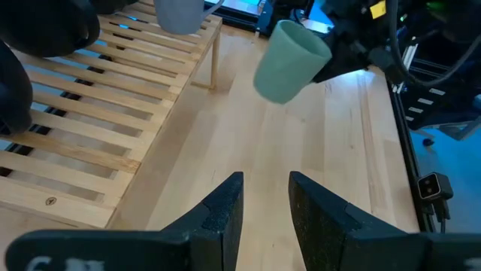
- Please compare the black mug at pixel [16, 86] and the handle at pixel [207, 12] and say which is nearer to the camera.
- The black mug.
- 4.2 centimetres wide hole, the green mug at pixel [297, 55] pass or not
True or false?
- False.
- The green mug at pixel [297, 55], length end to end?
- 12.3 centimetres.
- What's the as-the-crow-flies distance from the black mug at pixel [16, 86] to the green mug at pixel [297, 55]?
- 31.3 centimetres.
